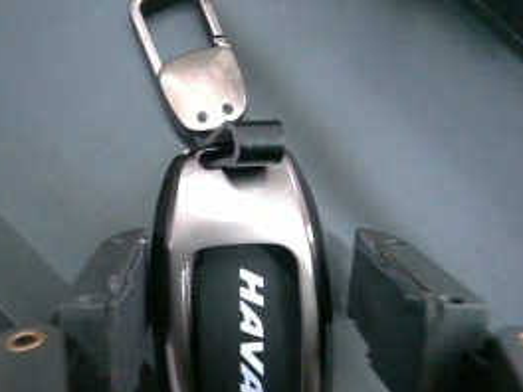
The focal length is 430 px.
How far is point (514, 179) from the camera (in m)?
0.11
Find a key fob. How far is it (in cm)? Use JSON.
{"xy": [238, 276], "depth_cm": 8.2}
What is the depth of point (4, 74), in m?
0.12
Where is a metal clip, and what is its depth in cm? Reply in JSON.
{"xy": [201, 78], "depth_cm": 11.1}
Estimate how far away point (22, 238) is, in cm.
11.2
